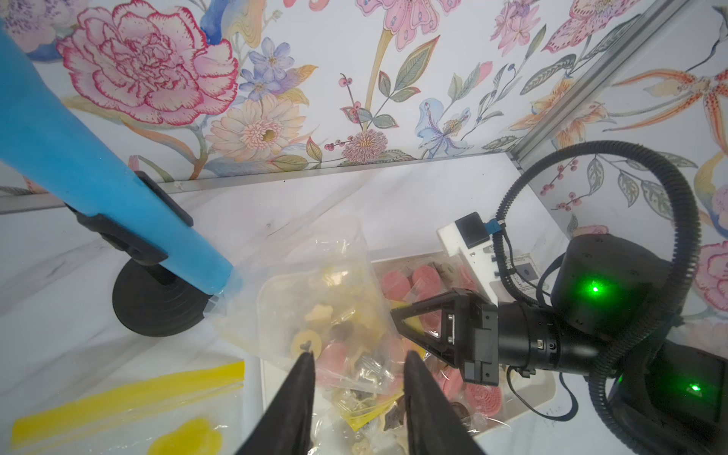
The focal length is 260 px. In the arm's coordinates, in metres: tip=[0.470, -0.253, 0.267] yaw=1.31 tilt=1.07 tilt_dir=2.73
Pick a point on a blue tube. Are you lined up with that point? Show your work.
Blue tube: at (98, 177)
Going straight down, the gripper lands at: (304, 390)
Gap right in the image ~ -0.138 m
Gap up in the image ~ 0.085 m
Image right, in the arm's axes = (cos(yaw), sin(yaw)) = (cos(1.31), sin(1.31)) = (0.258, 0.966)
Image up, in the arm's axes = (-sin(yaw), cos(yaw)) = (-0.966, 0.258)
Move = gap right * image right + gap up * image up = -0.138 * (0.258, 0.966) + 0.085 * (-0.966, 0.258) = (-0.118, -0.111) m
Goal = tip + move = (0.470, -0.253) + (-0.118, -0.111) = (0.352, -0.364) m
Length of the move = sqrt((-0.118)**2 + (-0.111)**2) = 0.162 m
Lined up (within 0.02 m)? 0.162 >= 0.02, so no
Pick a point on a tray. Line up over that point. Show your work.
Tray: at (272, 413)
Going straight down, the gripper lands at: (304, 390)
Gap right in the image ~ -0.029 m
Gap up in the image ~ -0.013 m
Image right, in the arm's axes = (cos(yaw), sin(yaw)) = (cos(1.31), sin(1.31)) = (0.258, 0.966)
Image up, in the arm's axes = (-sin(yaw), cos(yaw)) = (-0.966, 0.258)
Move = gap right * image right + gap up * image up = -0.029 * (0.258, 0.966) + (-0.013) * (-0.966, 0.258) = (0.005, -0.031) m
Goal = tip + move = (0.470, -0.253) + (0.005, -0.031) = (0.475, -0.284) m
Length of the move = sqrt(0.005**2 + (-0.031)**2) = 0.031 m
Lined up to begin with (within 0.02 m)? 0.031 >= 0.02, so no
